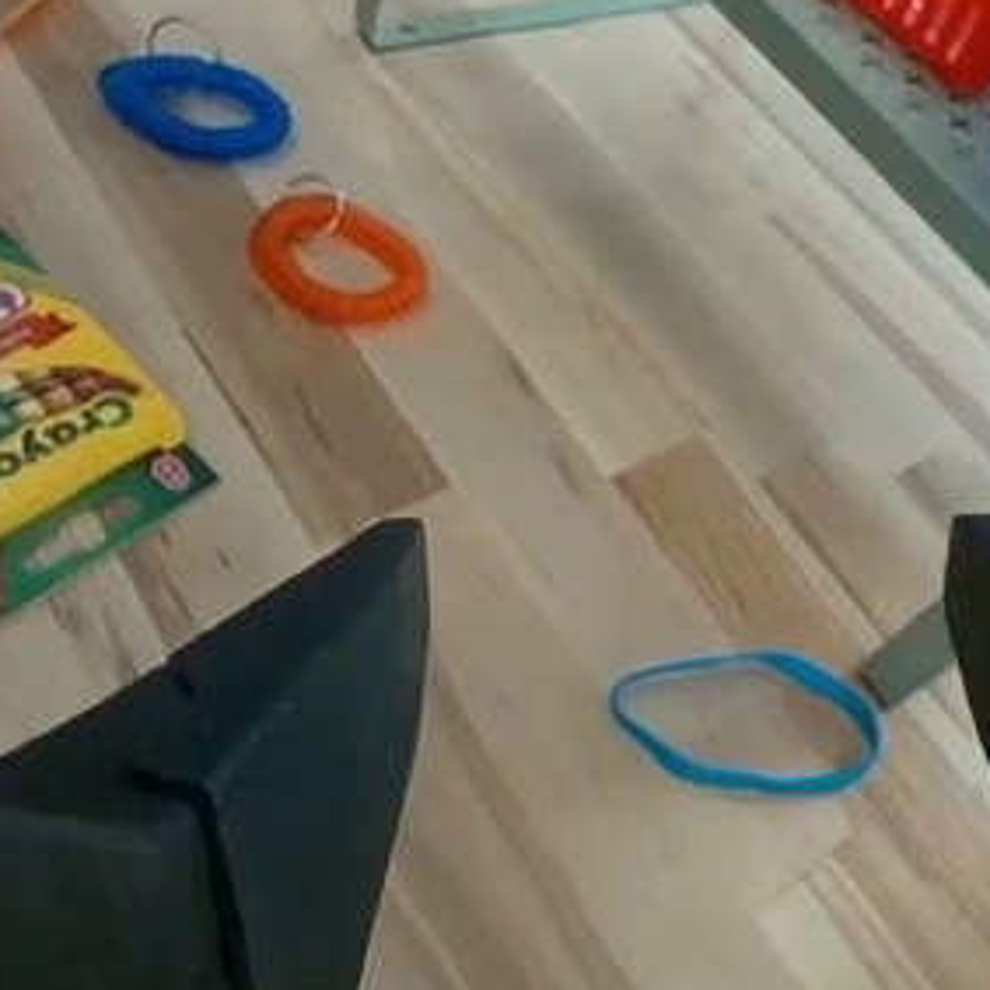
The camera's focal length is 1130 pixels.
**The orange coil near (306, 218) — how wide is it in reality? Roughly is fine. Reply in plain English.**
Approximately 58 mm.

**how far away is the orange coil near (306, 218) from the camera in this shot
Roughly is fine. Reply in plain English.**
I'd estimate 368 mm.

